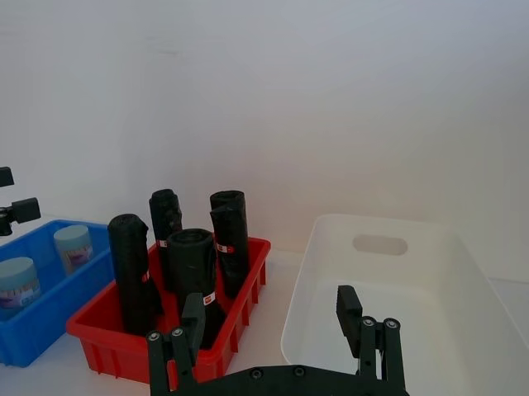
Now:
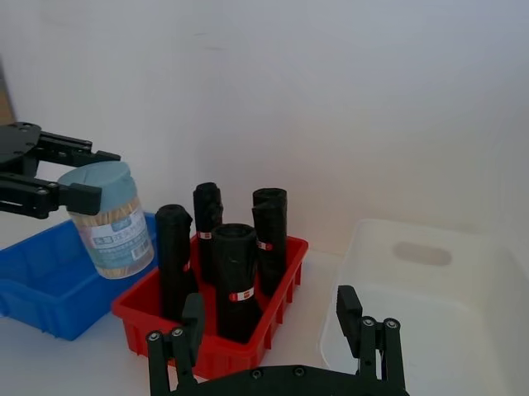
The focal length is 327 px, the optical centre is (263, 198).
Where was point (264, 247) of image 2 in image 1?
[225, 250]
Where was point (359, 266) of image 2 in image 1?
[320, 262]
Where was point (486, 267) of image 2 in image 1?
[437, 252]
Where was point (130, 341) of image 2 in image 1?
[89, 359]
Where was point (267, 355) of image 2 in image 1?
[234, 359]
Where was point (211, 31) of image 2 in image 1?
[158, 35]
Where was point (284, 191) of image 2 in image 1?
[242, 193]
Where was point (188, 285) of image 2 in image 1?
[149, 296]
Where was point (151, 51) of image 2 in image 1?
[97, 56]
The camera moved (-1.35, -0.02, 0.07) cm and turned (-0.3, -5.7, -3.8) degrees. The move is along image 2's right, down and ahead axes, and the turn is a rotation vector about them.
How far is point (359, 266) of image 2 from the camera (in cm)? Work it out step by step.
In image 1: (320, 262)
Lens distortion: small
With the camera's turn undone = (320, 262) rotated by (0.3, 5.7, 3.8) degrees = (350, 266)
Disparity in x = 350 − 359 = -9 px, too small to triangulate
Depth ≈ 48.9 cm
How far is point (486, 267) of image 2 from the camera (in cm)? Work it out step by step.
In image 1: (437, 252)
Lens distortion: small
With the camera's turn undone = (437, 252) rotated by (0.3, 5.7, 3.8) degrees = (477, 267)
Disparity in x = 477 − 486 = -9 px, too small to triangulate
Depth ≈ 42.9 cm
